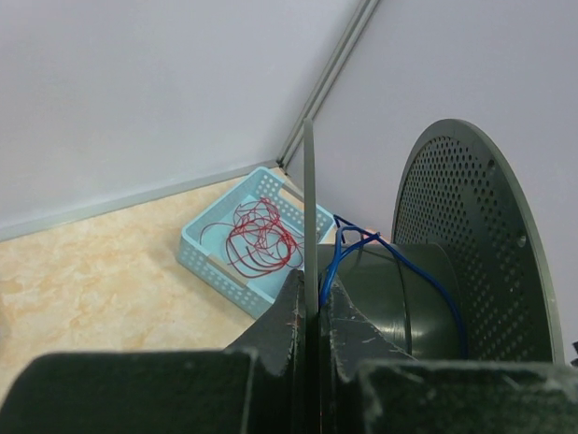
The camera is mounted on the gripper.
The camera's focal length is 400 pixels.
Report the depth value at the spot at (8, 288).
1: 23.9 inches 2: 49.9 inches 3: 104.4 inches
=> 1
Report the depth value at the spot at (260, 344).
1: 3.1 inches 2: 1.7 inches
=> 1
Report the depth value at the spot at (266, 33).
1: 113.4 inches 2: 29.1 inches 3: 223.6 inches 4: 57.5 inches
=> 2
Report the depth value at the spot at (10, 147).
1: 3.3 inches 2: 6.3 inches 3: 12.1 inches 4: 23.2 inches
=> 4
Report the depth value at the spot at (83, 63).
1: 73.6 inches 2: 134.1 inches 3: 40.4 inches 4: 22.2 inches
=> 4
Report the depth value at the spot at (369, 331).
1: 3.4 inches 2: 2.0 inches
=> 1
